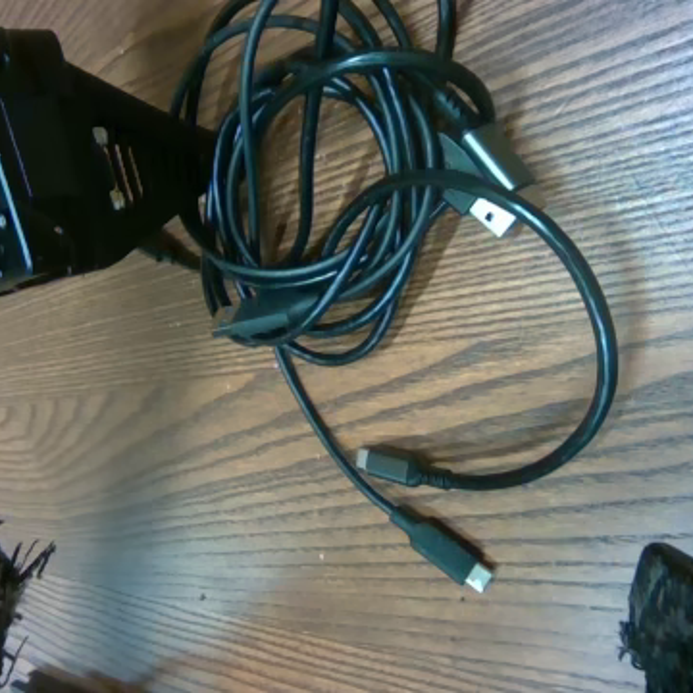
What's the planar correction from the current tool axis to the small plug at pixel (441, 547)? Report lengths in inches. 1.5 in to the right and 3.4 in down
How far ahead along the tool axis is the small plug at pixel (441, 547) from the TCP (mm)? 99 mm
